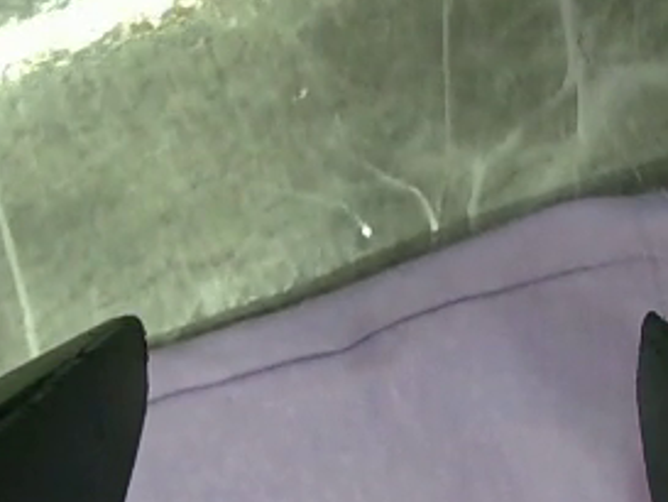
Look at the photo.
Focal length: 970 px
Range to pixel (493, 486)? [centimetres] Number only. 21.2
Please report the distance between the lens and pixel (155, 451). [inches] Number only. 8.7
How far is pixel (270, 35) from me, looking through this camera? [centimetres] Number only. 17.9
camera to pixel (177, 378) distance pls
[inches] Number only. 8.4
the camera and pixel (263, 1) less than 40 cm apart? Yes.
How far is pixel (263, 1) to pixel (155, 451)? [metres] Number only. 0.104
